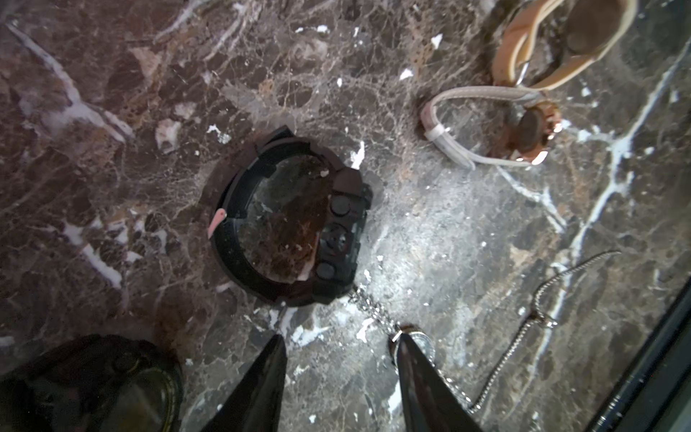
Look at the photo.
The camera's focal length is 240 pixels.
### How much distance separates the camera from the black watch? Tell me briefly.
12.0 cm from the camera.

### How much should the claw move across and up or down to aim at the black watch? Answer in a sentence.
Move the gripper 5.5 cm left and 3.4 cm up.

